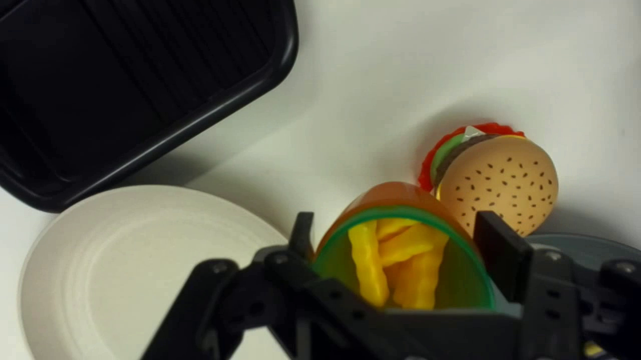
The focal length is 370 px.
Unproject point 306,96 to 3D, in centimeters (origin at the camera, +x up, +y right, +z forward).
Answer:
(5.9, -1.1, 25.9)

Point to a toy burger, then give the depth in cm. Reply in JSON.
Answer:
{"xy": [501, 185], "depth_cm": 20.7}

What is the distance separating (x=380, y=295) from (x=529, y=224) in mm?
116

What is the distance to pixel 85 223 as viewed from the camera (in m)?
0.267

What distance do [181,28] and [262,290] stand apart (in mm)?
207

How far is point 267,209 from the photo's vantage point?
0.941ft

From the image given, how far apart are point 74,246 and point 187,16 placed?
0.189 meters

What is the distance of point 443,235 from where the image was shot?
171 millimetres

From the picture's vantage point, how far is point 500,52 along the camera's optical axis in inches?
9.50

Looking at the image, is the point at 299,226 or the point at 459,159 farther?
the point at 459,159

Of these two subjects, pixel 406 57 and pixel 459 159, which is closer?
pixel 459 159

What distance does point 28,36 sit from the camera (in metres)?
0.257

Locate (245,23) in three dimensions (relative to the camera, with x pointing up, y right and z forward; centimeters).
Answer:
(10.6, -5.1, 24.7)

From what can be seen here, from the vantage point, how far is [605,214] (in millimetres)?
272

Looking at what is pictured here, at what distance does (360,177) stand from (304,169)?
0.139 feet

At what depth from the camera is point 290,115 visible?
264 mm

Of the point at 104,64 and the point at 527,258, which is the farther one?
the point at 104,64

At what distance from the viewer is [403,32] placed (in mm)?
242
